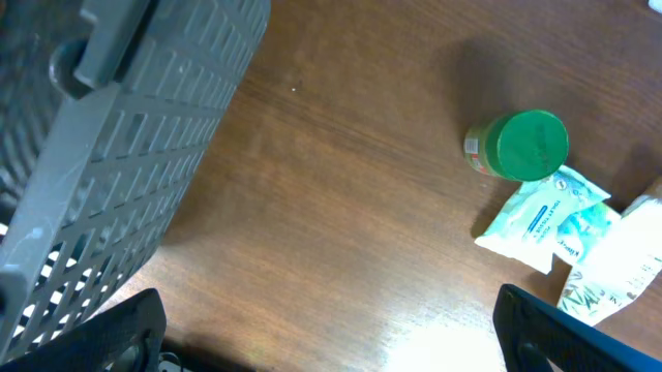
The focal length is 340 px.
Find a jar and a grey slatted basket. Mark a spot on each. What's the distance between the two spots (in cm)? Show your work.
Jar: pixel (522, 146), depth ≈ 30.5 cm
Grey slatted basket: pixel (104, 146), depth ≈ 16.3 cm
Offset across the image ≈ 28.5 cm
Depth offset = 30.5 - 16.3 = 14.2 cm
Distance = sqrt(offset across the image^2 + depth offset^2) = sqrt(28.5^2 + 14.2^2) = 31.8 cm
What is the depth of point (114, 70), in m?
0.135
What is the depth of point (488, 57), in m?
0.376
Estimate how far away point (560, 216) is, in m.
0.363
